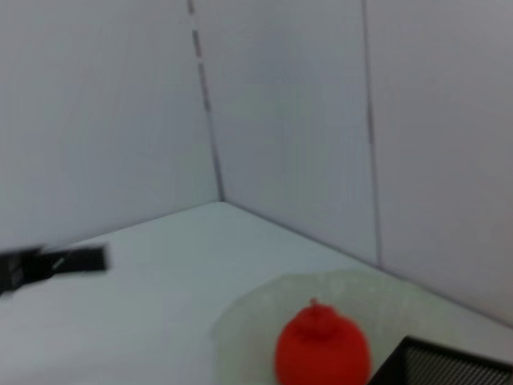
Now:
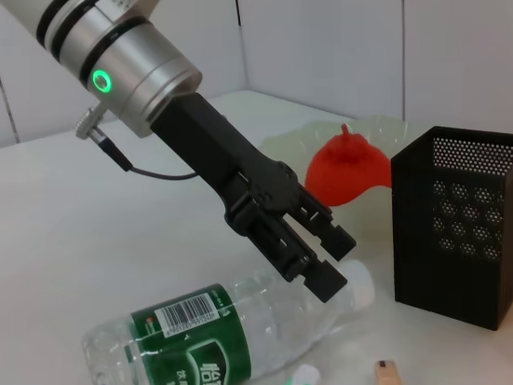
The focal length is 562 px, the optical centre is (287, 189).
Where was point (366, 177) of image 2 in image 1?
[338, 359]
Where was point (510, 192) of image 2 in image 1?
out of view
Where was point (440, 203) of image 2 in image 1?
out of view
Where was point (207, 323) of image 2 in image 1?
out of view
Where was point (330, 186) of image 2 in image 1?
[299, 370]
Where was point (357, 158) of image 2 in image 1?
[329, 336]
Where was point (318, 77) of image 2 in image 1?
[293, 200]
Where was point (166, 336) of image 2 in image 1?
out of view
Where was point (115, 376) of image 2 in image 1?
out of view
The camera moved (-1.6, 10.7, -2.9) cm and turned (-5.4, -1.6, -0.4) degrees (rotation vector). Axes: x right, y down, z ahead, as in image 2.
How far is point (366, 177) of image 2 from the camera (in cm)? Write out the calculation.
In image 1: (338, 359)
Lens distortion: small
With the camera's turn undone = (338, 359) rotated by (5.4, 1.6, 0.4) degrees = (352, 303)
Parallax in y = 303 − 177 = 126 px
Pixels from centre = 303 − 189 = 114 px
Depth = (focal length × move down − pixels from centre × move ahead) / parallax = (562 × 10.7 − 114 × (-2.9)) / 126 = (6013.4 − (-330.6)) / 126 = 6344 / 126 = 50.3 cm
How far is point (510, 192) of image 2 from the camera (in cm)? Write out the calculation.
In image 1: out of view, so can't triangulate
Depth by eye ≈ 33.4 cm
